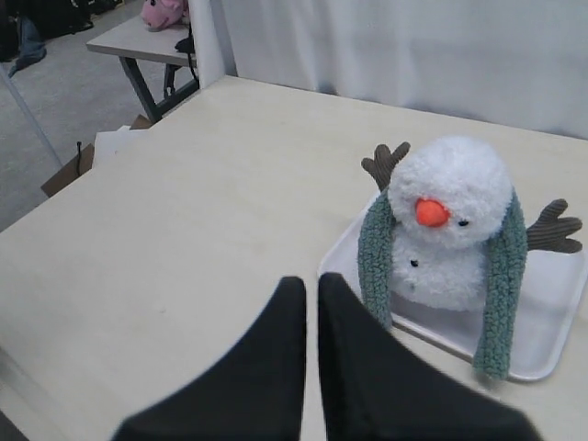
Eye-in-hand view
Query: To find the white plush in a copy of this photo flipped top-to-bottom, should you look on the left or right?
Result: right
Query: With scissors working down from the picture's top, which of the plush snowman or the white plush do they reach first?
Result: the white plush
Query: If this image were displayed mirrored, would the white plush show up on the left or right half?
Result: left
